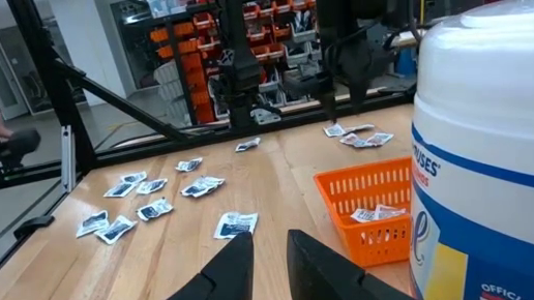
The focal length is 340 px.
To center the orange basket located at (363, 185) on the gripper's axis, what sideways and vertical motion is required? 135 mm right; 75 mm down
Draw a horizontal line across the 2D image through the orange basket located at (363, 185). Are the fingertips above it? no
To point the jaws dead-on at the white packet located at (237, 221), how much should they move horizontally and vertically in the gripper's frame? 6 mm left; 136 mm down
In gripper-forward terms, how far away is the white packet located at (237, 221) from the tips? around 287 mm
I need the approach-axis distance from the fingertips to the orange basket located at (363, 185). around 255 mm
